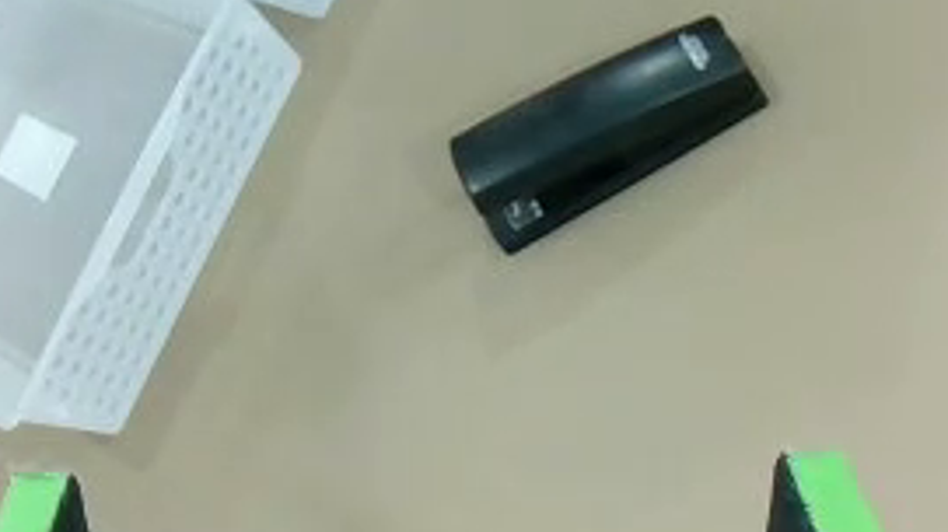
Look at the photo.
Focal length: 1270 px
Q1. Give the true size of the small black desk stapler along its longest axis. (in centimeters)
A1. 11.0 centimetres

